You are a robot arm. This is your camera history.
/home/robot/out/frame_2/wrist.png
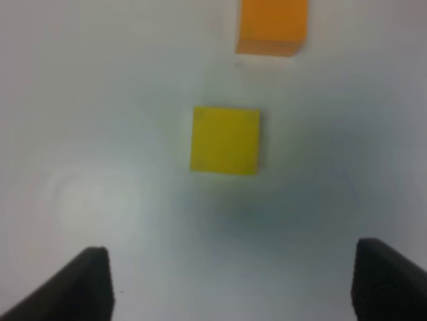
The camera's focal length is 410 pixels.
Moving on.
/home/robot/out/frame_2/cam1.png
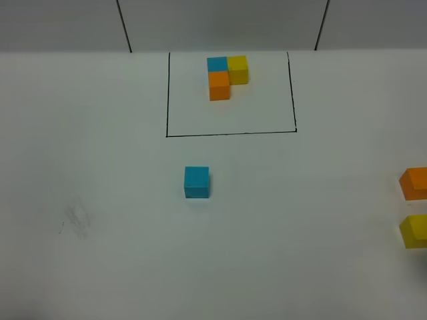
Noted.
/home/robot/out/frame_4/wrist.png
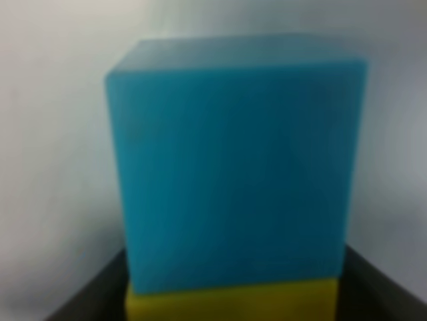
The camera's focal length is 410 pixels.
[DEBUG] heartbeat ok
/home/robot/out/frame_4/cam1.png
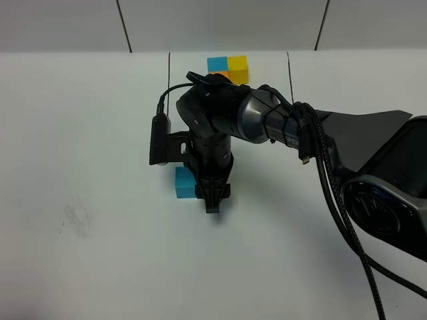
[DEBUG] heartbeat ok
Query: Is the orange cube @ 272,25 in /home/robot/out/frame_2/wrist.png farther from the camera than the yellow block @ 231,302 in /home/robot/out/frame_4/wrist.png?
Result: Yes
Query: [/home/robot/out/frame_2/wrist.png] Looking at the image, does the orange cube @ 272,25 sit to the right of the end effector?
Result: Yes
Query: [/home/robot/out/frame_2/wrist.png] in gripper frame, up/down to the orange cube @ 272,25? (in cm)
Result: Up 5.4 cm
